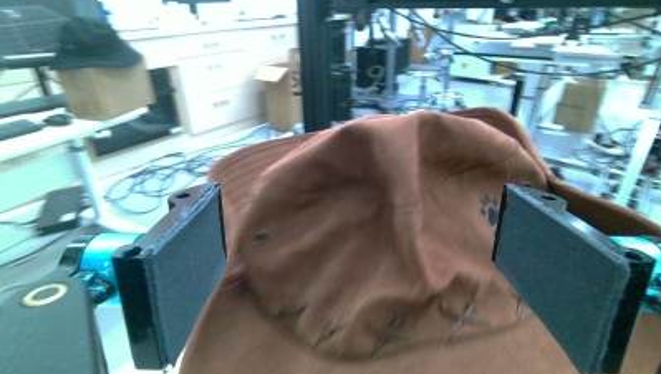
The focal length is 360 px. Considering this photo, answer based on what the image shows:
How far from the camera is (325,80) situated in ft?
3.787

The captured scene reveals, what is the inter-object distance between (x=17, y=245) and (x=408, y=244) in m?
2.111

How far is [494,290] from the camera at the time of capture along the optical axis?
195 mm

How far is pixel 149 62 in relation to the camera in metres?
2.372

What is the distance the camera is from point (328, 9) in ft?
3.559

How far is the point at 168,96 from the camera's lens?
2584 millimetres

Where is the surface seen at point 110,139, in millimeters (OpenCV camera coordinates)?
(-1467, -315, 2357)

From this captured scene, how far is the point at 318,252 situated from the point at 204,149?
2.730 meters

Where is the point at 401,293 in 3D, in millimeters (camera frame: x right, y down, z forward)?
(38, 57, 193)

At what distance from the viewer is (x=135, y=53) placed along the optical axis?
1324mm

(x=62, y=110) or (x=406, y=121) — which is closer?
(x=406, y=121)

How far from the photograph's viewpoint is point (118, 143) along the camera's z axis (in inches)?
94.55

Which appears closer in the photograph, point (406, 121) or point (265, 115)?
point (406, 121)

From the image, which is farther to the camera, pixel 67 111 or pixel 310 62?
pixel 67 111

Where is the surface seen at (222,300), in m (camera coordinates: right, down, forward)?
(-0.069, 0.073, 0.230)

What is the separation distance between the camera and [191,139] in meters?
2.766

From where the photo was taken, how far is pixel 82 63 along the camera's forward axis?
1.159 m

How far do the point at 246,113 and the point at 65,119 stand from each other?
1.921m

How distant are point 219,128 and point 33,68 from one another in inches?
59.58

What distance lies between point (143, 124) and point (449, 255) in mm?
2727

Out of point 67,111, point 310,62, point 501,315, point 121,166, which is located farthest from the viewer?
point 121,166

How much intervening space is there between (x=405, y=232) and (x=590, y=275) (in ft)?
0.425

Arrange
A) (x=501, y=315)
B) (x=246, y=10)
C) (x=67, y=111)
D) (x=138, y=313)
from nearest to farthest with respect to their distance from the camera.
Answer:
(x=138, y=313) < (x=501, y=315) < (x=67, y=111) < (x=246, y=10)
